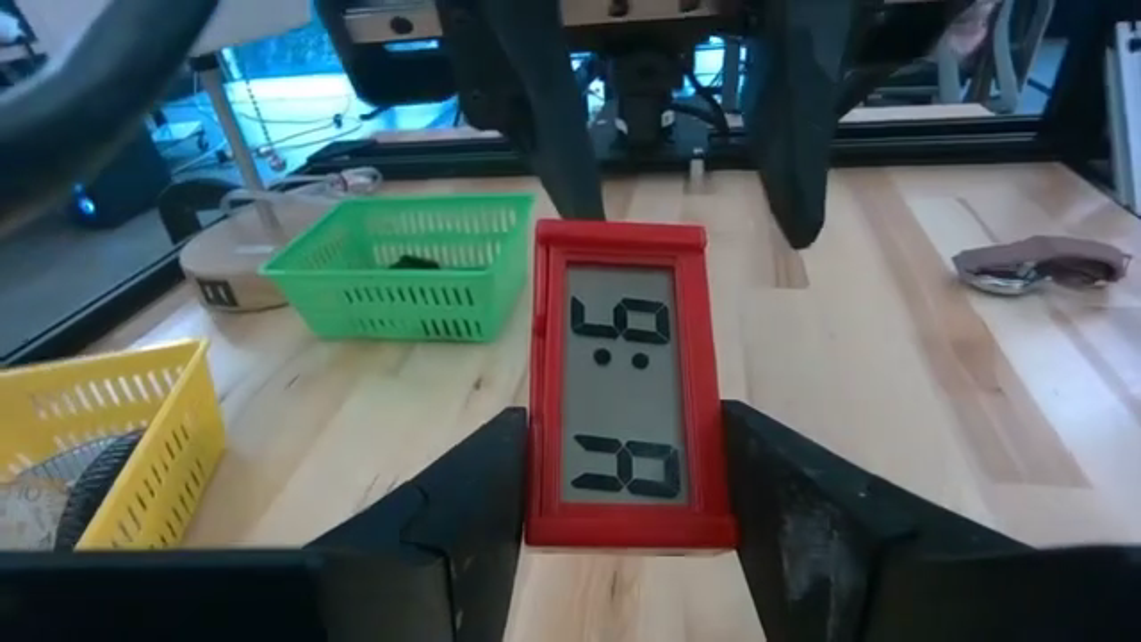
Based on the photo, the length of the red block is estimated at 6.0 cm.
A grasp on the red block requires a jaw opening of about 3.4 cm.
